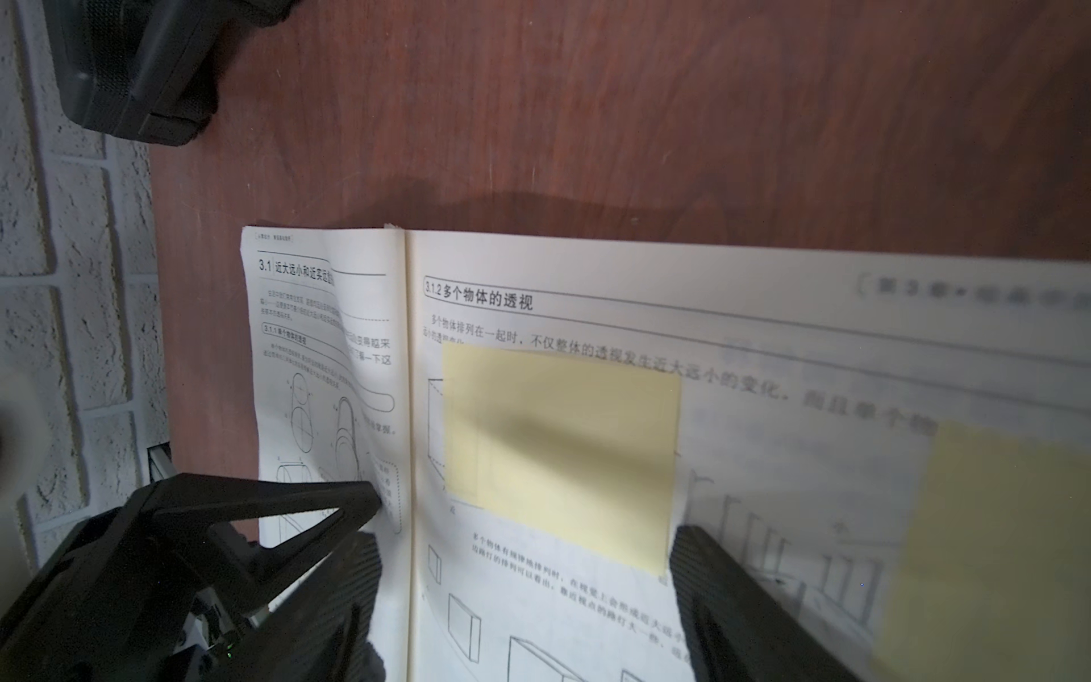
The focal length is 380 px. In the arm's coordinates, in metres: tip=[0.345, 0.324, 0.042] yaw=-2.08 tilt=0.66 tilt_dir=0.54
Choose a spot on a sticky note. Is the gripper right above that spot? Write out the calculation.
Sticky note: pixel (558, 429)
Where the gripper would land: (579, 501)
Offset right in the image: about -0.008 m
Offset up in the image: about 0.020 m
Image right, in the arm's axes = (cos(yaw), sin(yaw)) = (cos(-2.08), sin(-2.08)) = (-0.487, -0.873)
Image up, in the arm's axes = (-sin(yaw), cos(yaw)) = (0.873, -0.487)
Move = offset right * image right + offset up * image up = -0.008 * (-0.487, -0.873) + 0.020 * (0.873, -0.487) = (0.021, -0.003) m
Goal = tip + move = (0.345, 0.324) + (0.021, -0.003) = (0.366, 0.321) m
Length of the move = sqrt(0.021^2 + (-0.003)^2) = 0.021 m
Lined up (within 0.02 m)? 0.021 >= 0.02, so no
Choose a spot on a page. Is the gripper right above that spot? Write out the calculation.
Page: pixel (331, 427)
Where the gripper would land: (579, 501)
Offset right in the image: about -0.152 m
Offset up in the image: about -0.015 m, after correcting for the viewing angle (in raw pixels, the point is above the landing spot)
Image right, in the arm's axes = (cos(yaw), sin(yaw)) = (cos(-2.08), sin(-2.08)) = (-0.487, -0.873)
Image up, in the arm's axes = (-sin(yaw), cos(yaw)) = (0.873, -0.487)
Move = offset right * image right + offset up * image up = -0.152 * (-0.487, -0.873) + (-0.015) * (0.873, -0.487) = (0.061, 0.140) m
Goal = tip + move = (0.345, 0.324) + (0.061, 0.140) = (0.406, 0.464) m
Length of the move = sqrt(0.061^2 + 0.140^2) = 0.153 m
Lined up (within 0.02 m)? 0.153 >= 0.02, so no
